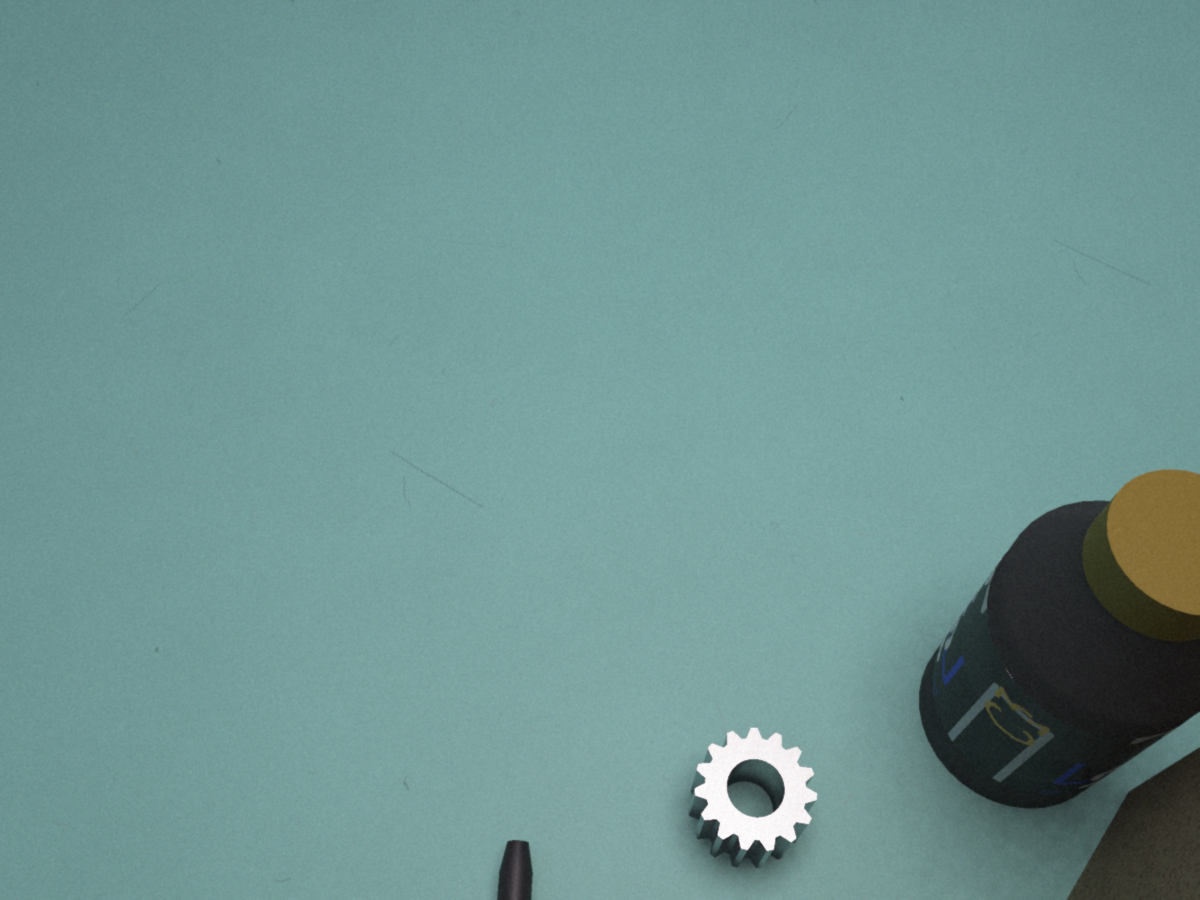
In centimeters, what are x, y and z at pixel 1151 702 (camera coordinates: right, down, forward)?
(10.8, 5.0, 23.6)

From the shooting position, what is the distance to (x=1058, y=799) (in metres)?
0.296

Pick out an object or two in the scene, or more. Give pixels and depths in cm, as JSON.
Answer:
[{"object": "gear", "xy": [763, 773], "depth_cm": 29.4}]

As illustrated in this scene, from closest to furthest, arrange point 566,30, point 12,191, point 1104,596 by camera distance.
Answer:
point 1104,596
point 12,191
point 566,30

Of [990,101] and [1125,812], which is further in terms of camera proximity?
[990,101]

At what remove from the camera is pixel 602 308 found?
0.378m

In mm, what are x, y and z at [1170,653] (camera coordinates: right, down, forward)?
(109, 39, 229)

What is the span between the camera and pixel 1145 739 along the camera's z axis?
250 millimetres

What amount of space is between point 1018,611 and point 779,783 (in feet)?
0.250

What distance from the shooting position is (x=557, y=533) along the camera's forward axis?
0.339 m

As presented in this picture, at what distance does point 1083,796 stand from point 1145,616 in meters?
0.102

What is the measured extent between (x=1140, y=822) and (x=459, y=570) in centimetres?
18.1

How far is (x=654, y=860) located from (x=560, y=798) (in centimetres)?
2.8

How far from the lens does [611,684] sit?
31.8 cm

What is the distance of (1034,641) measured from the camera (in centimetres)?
24.3

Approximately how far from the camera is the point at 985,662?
26.4 cm

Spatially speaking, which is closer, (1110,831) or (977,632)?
(977,632)

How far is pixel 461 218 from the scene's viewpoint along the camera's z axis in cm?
39.6
